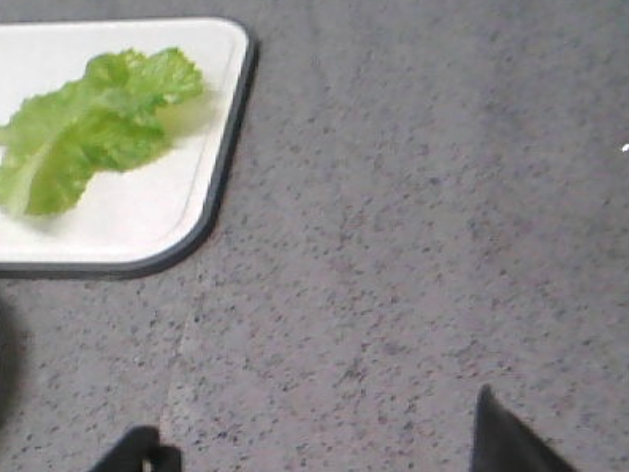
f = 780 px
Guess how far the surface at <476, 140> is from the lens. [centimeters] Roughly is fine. About 45 centimeters from the camera.
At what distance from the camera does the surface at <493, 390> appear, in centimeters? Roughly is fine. Its depth is about 33 centimeters.
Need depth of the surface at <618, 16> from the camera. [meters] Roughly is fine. The surface at <618, 16> sits about 0.52 meters away.
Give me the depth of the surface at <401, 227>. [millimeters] Somewhere near 407 millimeters.
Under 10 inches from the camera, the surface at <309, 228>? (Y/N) N
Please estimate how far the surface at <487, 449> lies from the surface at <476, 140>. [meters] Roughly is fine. Straight line: 0.36 meters.
